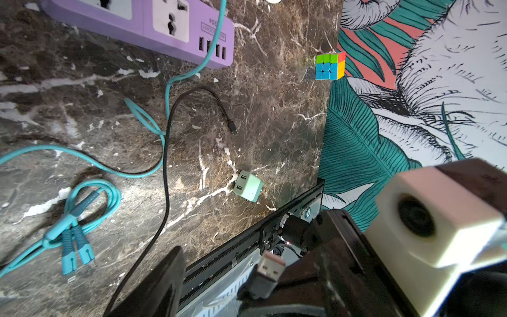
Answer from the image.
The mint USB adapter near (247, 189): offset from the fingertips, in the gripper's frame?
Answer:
0.3 centimeters left, 9.5 centimeters down, 17.7 centimeters forward
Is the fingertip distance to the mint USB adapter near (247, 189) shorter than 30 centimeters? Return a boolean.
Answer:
True
